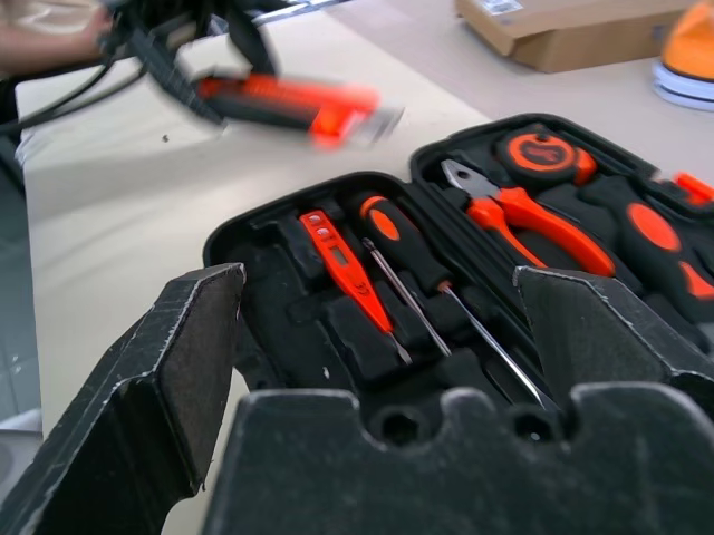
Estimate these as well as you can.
- Tell which is farther away: the surface at [42, 330] or the surface at [333, 371]. Format: JSON
- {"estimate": "surface at [42, 330]"}
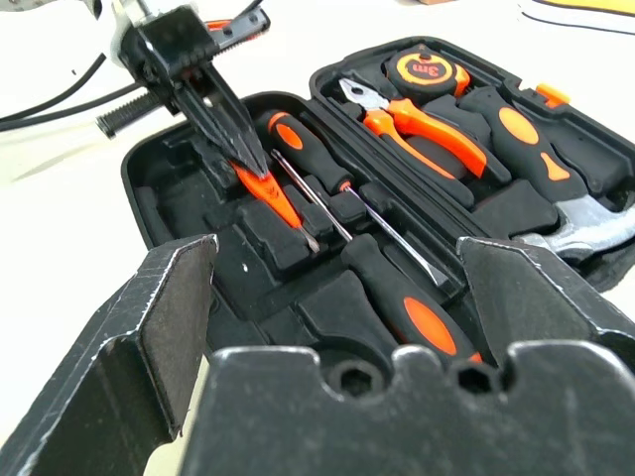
- Tell which is farther away: the surface at [539, 144] or the surface at [459, 83]. Format: JSON
- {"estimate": "surface at [459, 83]"}
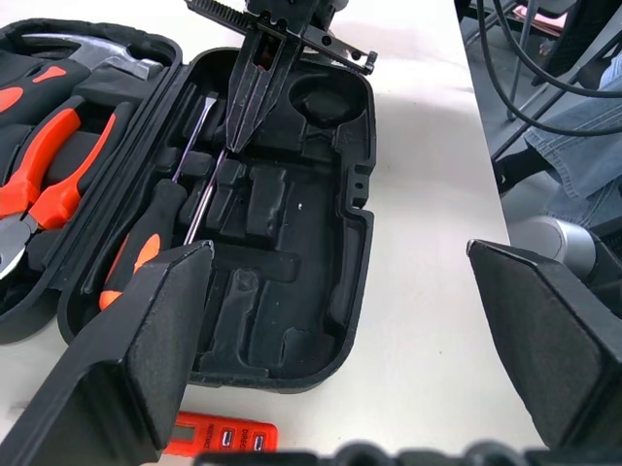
- Tell which is farther away: the surface at [25, 161] or the orange utility knife at [219, 433]. Format: JSON
- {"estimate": "surface at [25, 161]"}
